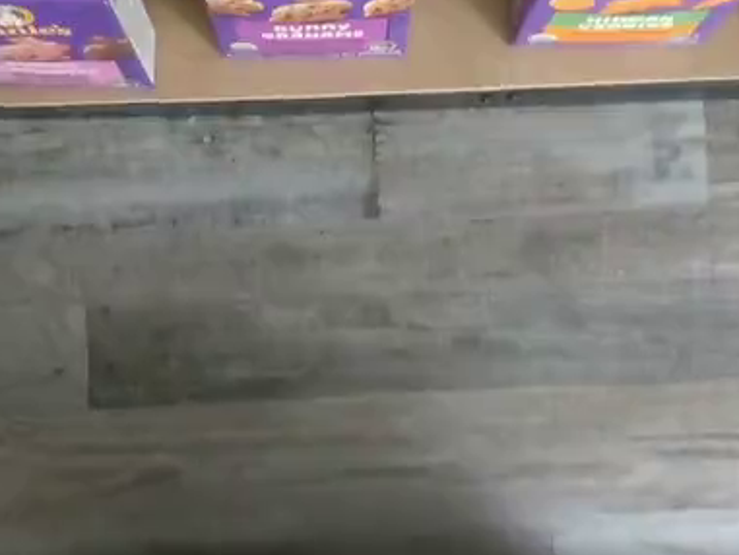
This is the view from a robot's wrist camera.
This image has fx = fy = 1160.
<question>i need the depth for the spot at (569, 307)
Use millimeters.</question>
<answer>It's roughly 947 mm from the lens.</answer>
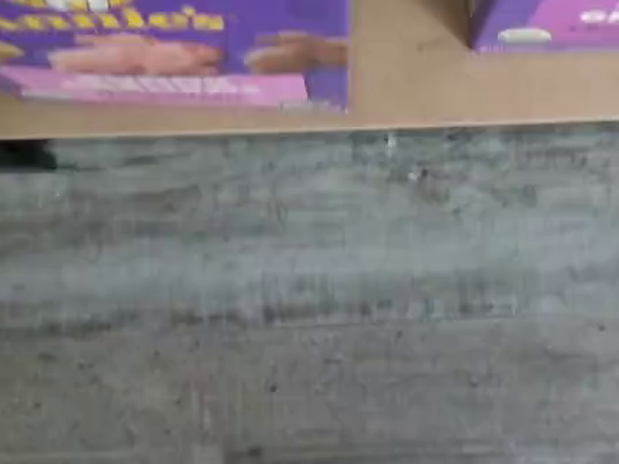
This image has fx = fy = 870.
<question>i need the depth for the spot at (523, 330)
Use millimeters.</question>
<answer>It's roughly 435 mm from the lens.</answer>
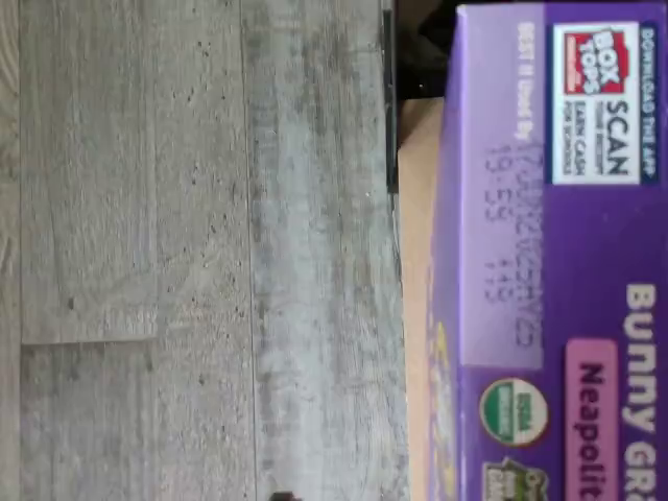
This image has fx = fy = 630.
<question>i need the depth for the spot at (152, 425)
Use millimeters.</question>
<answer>It's roughly 373 mm from the lens.</answer>
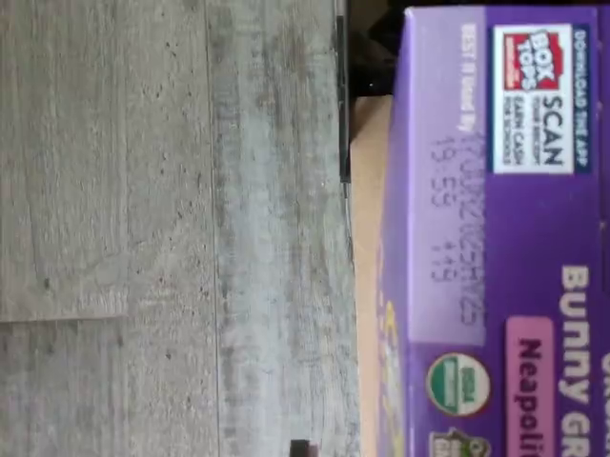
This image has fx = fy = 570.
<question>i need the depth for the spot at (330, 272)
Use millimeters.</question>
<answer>It's roughly 371 mm from the lens.</answer>
